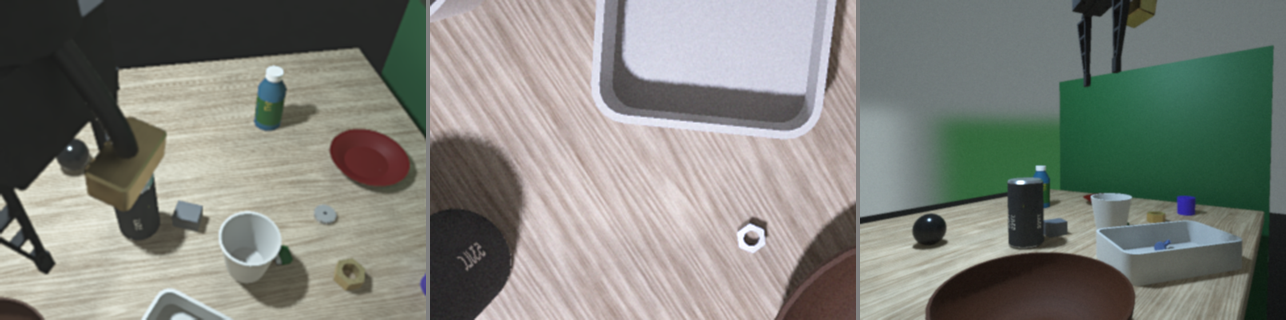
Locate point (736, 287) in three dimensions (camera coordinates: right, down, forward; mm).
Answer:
(60, 82, 380)

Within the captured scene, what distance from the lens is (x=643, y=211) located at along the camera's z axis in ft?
1.242

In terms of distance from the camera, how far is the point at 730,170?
36.7 centimetres

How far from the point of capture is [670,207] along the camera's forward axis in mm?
376

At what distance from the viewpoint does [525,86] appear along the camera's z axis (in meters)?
0.374

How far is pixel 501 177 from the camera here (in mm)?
387

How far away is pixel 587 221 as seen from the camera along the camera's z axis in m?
0.385

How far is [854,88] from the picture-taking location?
1.142 ft

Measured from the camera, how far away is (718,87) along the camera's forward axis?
356 millimetres

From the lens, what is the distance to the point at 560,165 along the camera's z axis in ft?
1.248
